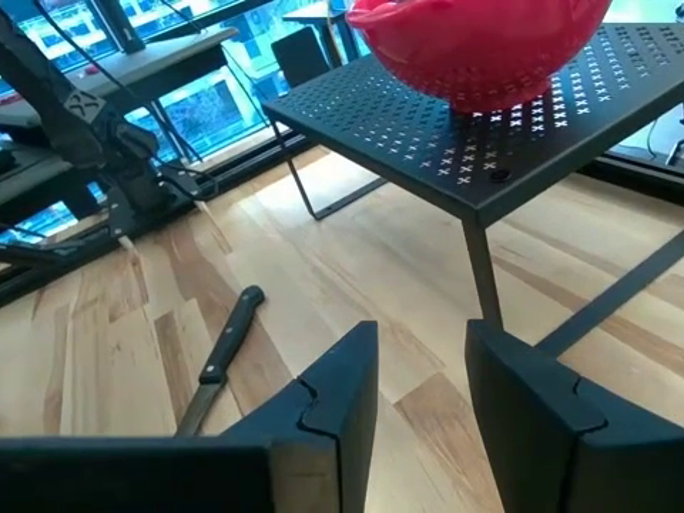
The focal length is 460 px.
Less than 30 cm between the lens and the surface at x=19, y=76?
No.
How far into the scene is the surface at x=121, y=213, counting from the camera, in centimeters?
66.8 cm.
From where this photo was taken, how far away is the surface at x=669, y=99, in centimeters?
22.0 cm.
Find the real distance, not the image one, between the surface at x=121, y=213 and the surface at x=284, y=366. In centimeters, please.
42.9 cm.
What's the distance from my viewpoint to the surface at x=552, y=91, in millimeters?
259 mm.
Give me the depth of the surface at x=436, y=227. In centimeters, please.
43.5 cm.
